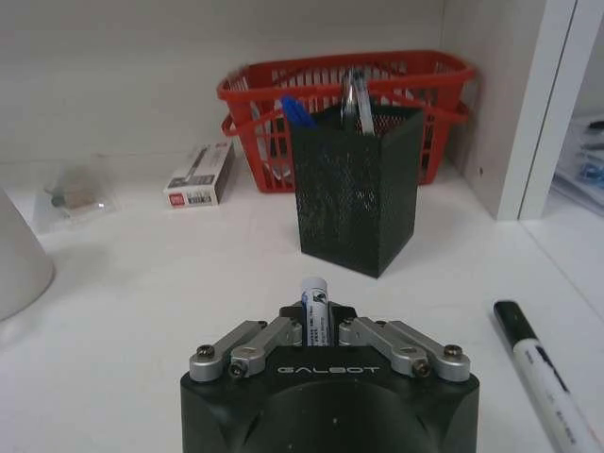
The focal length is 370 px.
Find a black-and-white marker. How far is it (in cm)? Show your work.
Pixel: (545, 375)
Endpoints: (528, 390), (558, 372)
Span in the image = √((558 - 528)² + (390 - 372)²) = 35 px
Real span ≈ 1.8 cm
Depth = focal length × real span / span in the image = 370 × 1.8 / 35 = 19.0 cm
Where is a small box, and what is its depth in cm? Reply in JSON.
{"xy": [200, 174], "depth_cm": 42.4}
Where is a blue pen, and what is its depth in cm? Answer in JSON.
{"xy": [295, 111], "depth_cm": 24.7}
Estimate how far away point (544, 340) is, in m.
0.22
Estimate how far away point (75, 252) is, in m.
0.35
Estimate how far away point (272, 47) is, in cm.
47.7
